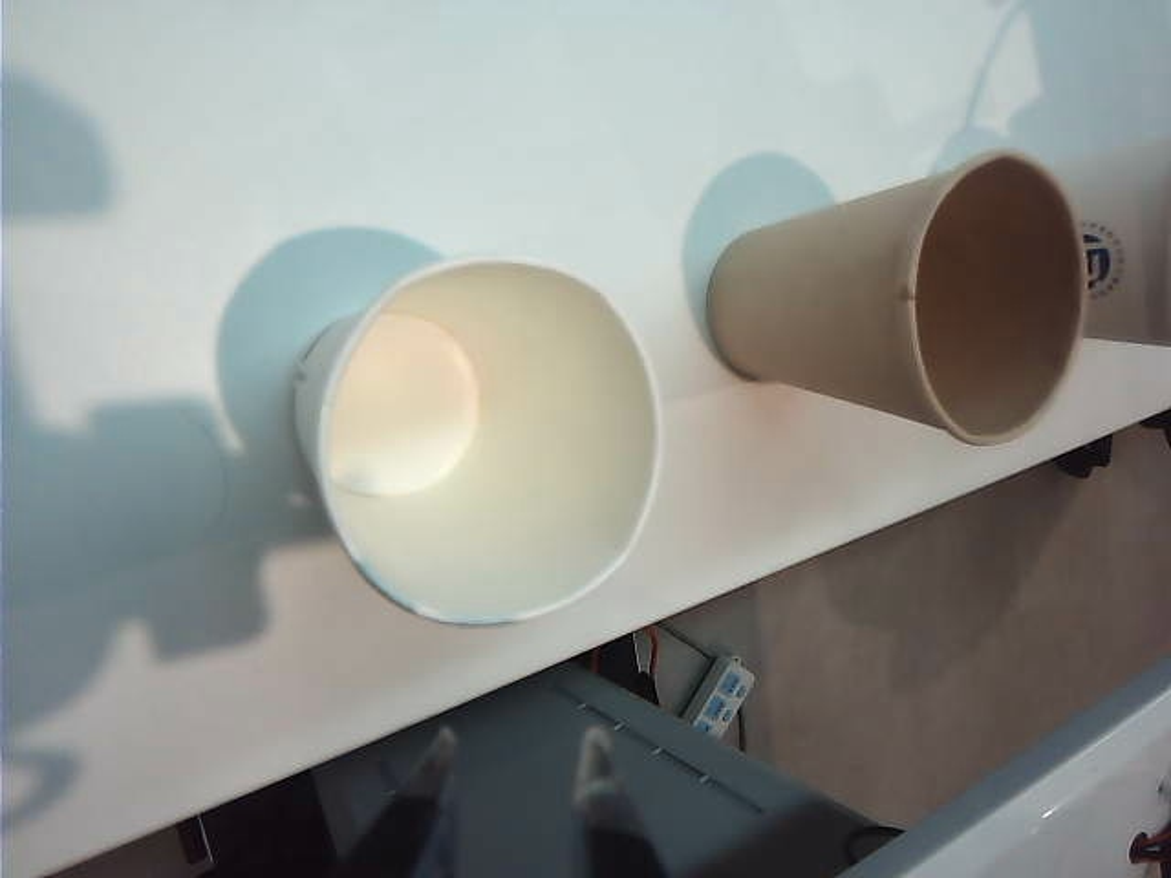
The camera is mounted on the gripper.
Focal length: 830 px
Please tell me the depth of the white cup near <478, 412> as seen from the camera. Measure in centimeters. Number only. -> 25.2
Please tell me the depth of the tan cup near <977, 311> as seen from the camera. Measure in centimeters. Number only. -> 26.1
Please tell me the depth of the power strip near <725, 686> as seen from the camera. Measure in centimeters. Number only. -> 127.6
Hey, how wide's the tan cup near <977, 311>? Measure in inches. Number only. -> 2.7
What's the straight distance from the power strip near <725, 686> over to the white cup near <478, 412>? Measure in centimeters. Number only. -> 111.8
